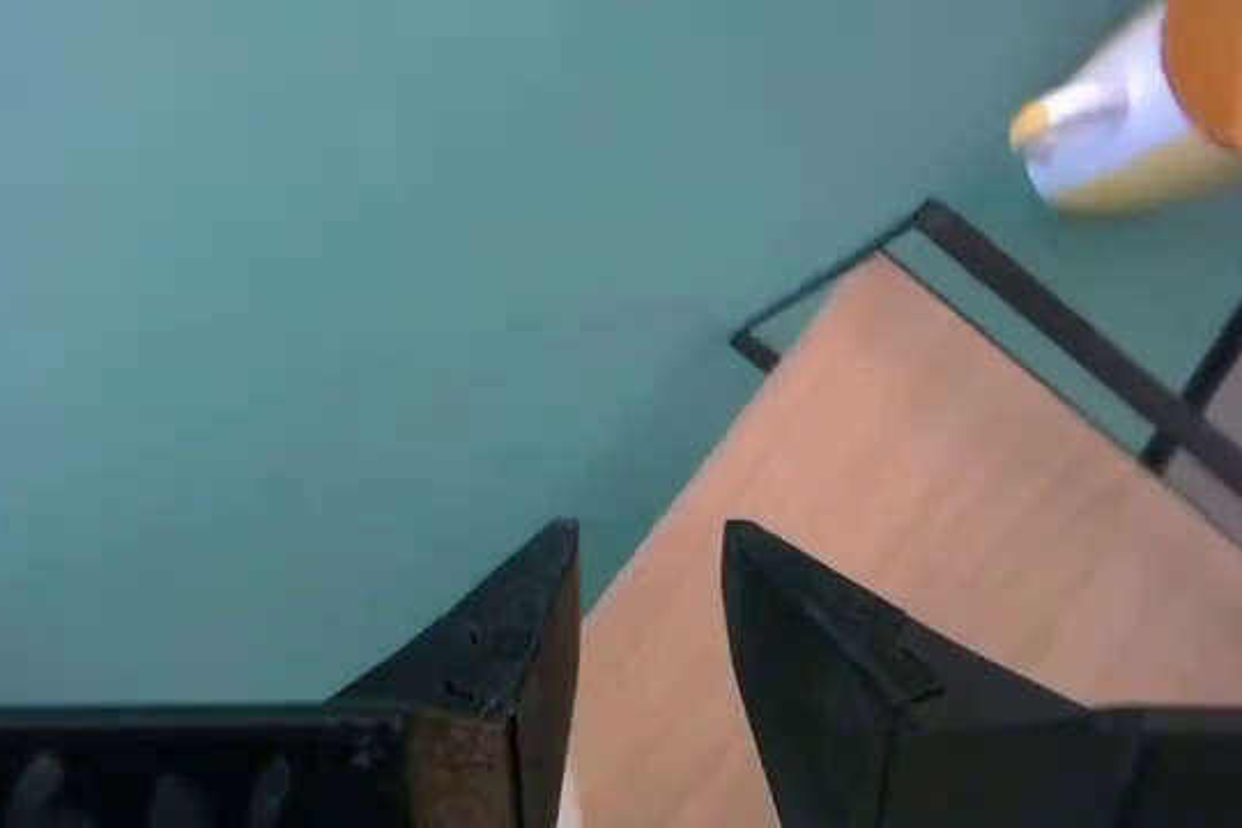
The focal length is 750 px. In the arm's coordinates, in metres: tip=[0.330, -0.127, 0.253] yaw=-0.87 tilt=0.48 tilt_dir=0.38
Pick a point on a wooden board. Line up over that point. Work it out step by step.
Wooden board: at (905, 456)
Going straight down, the gripper lands at: (522, 517)
Gap right in the picture: about 0.108 m
Gap up in the picture: about 0.021 m
Picture right, in the arm's axes = (cos(yaw), sin(yaw)) = (cos(-0.87), sin(-0.87)) = (0.645, -0.764)
Picture up, in the arm's axes = (-sin(yaw), cos(yaw)) = (0.764, 0.645)
Move = gap right * picture right + gap up * picture up = 0.108 * (0.645, -0.764) + 0.021 * (0.764, 0.645) = (0.086, -0.069) m
New position = tip + move = (0.330, -0.127) + (0.086, -0.069) = (0.416, -0.196) m
Length of the move = sqrt(0.086^2 + (-0.069)^2) = 0.110 m
Lined up before moving (within 0.02 m)? 0.110 >= 0.02, so no
